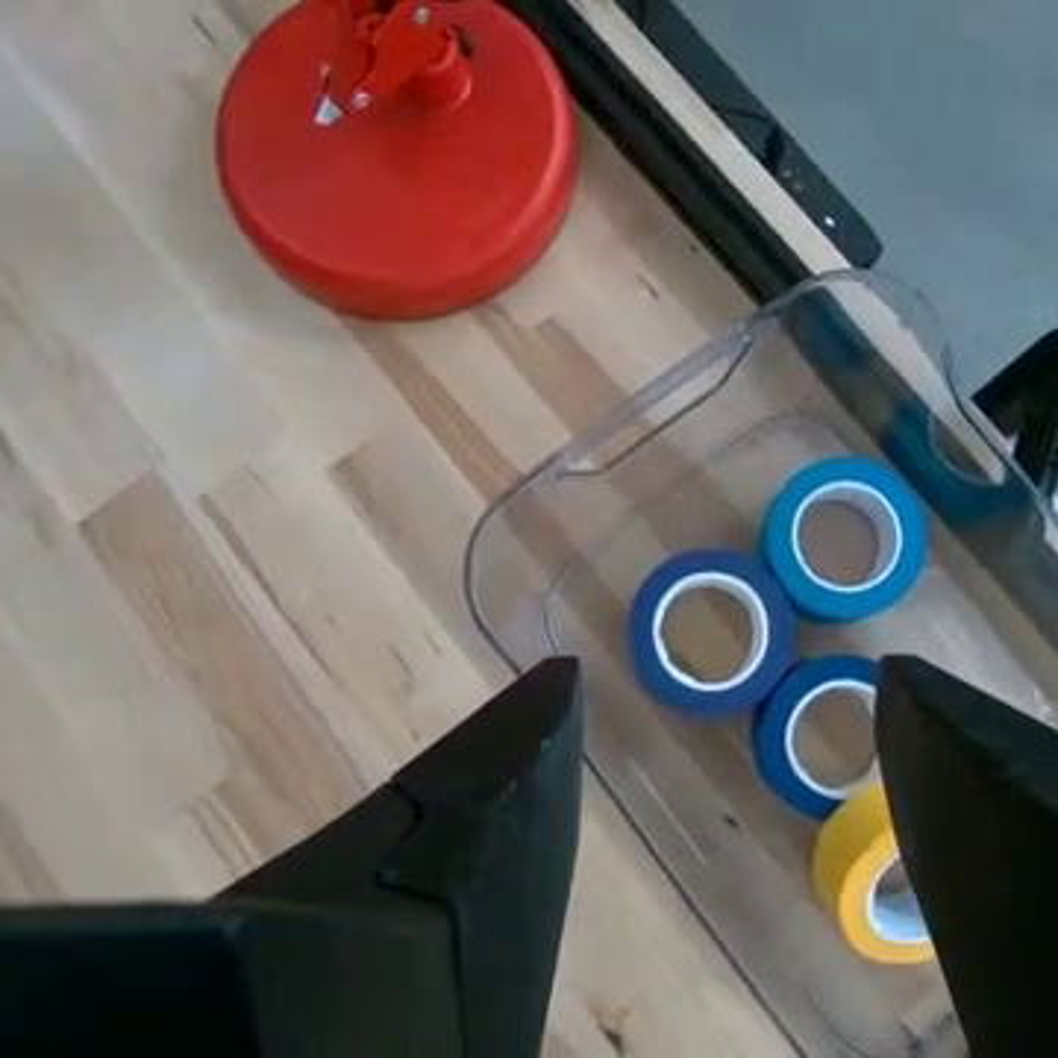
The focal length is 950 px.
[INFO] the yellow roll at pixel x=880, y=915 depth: 32cm
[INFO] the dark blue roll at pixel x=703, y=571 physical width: 6cm
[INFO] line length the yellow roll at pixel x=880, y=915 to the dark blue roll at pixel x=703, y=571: 13cm
